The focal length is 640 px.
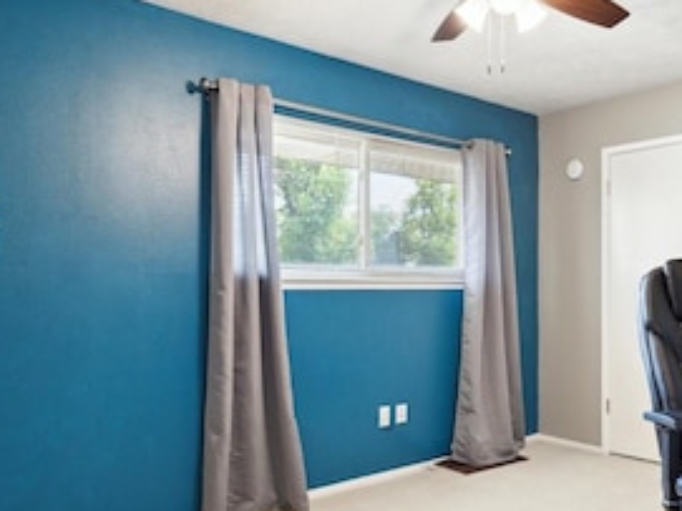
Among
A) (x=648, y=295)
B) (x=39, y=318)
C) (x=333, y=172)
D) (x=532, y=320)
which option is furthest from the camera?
(x=532, y=320)

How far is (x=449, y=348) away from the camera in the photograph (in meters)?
4.06

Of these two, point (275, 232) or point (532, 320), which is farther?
point (532, 320)

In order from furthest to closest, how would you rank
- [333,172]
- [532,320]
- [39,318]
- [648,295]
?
1. [532,320]
2. [333,172]
3. [39,318]
4. [648,295]

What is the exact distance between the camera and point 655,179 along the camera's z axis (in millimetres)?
3816

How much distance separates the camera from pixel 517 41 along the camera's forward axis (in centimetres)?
326

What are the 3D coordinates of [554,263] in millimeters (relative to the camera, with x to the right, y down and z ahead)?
(1578, 58, 4466)

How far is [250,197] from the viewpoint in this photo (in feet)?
10.7

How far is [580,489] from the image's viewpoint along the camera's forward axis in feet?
10.9

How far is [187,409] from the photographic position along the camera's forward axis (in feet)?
10.3

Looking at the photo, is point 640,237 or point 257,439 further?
point 640,237

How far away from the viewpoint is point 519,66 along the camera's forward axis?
3.61 m

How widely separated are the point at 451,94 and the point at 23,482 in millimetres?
3112

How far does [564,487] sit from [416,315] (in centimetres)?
133

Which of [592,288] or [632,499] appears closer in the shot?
[632,499]

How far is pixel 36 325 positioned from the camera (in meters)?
2.82

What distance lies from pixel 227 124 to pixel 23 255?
3.35 ft

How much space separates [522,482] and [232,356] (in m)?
1.78

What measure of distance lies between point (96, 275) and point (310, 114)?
136 centimetres

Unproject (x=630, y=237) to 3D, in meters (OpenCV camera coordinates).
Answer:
(1.91, -0.12, 3.95)

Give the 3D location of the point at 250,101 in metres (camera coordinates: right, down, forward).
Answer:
(-0.40, -0.73, 3.27)

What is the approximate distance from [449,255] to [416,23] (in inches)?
62.5

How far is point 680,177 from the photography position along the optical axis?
3.67 m
